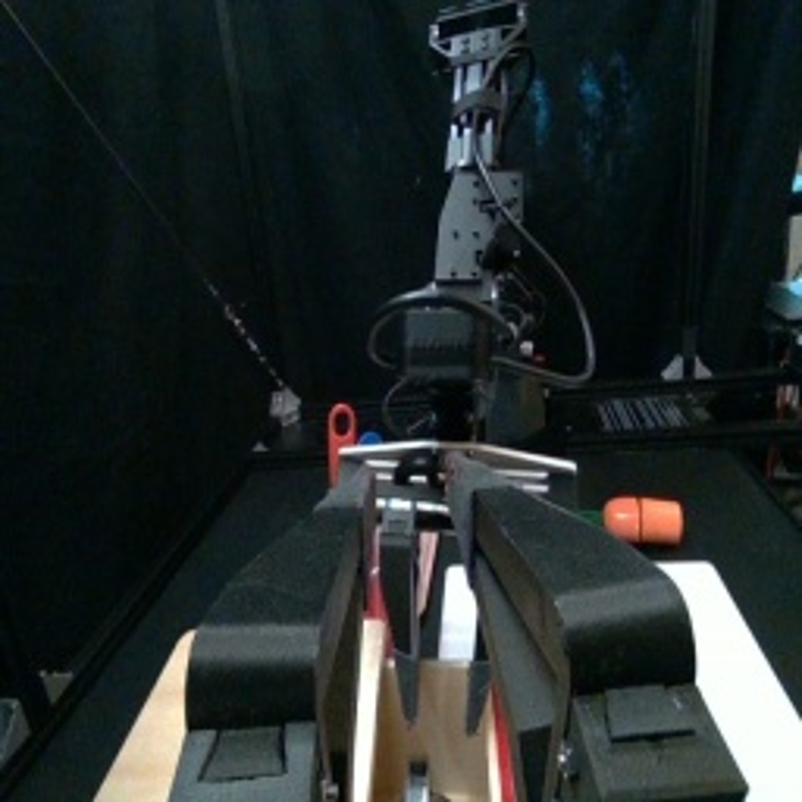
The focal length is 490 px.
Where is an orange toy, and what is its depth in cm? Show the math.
Location: (643, 518)
Endpoints: (603, 520), (681, 520)
Apparent size = 681 − 603 = 78 px
True size ≈ 7.8 cm
Depth = focal length × true size / apparent size = 490 × 7.8 / 78 = 49.0 cm
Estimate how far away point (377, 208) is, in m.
0.879
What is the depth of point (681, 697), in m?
0.071
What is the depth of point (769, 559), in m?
0.489
